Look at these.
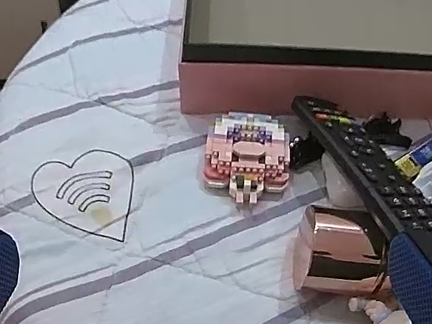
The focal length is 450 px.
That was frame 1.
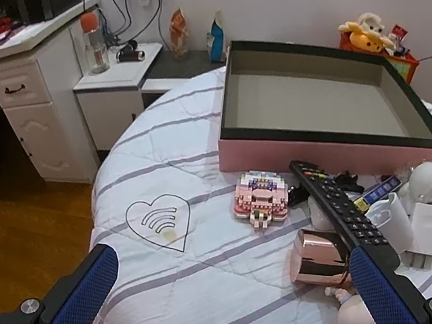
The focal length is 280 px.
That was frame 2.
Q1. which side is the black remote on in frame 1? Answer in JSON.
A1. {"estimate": "right"}

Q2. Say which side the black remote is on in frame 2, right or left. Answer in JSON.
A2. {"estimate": "right"}

